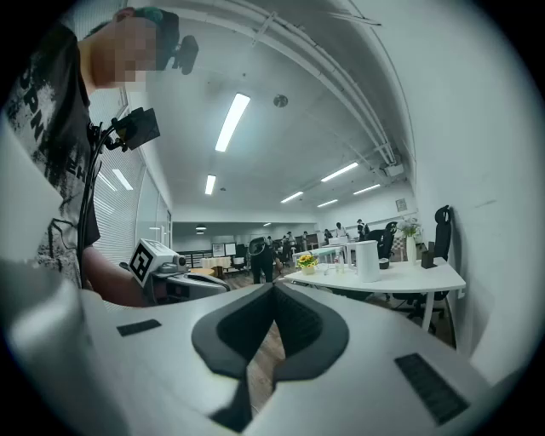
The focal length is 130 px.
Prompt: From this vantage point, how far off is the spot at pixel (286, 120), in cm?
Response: 247.7

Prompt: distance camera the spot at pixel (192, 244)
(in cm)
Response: 477.6

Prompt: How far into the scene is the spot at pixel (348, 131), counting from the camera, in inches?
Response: 107.3

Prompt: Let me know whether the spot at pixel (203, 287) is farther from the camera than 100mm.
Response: yep

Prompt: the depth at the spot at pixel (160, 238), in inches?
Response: 99.4

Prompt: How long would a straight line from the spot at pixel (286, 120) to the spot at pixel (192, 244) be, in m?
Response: 5.449

